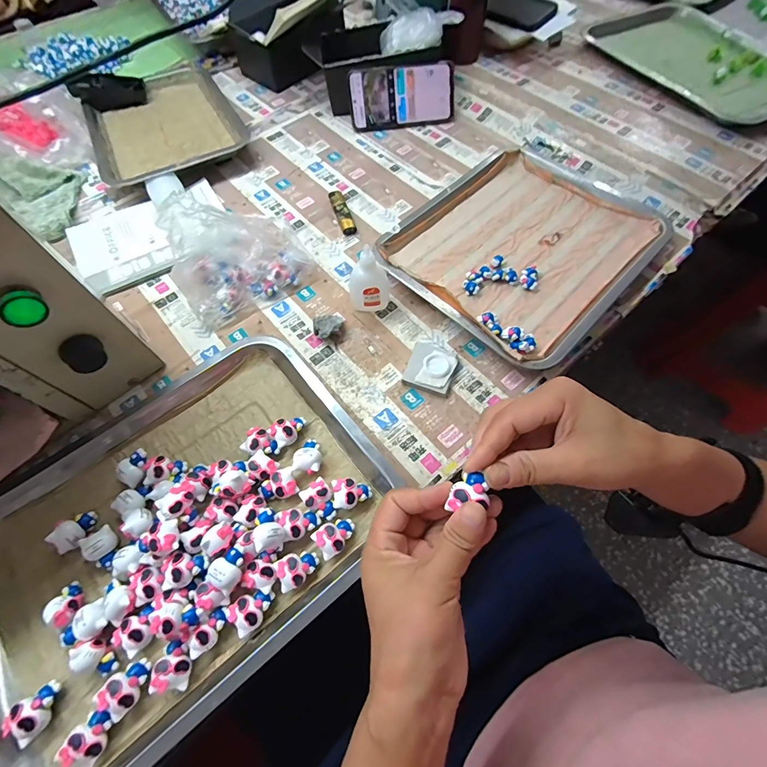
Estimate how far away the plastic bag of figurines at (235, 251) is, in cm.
43.5
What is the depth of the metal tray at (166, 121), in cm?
61.3
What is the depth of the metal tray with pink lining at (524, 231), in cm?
49.2
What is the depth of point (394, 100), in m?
0.604
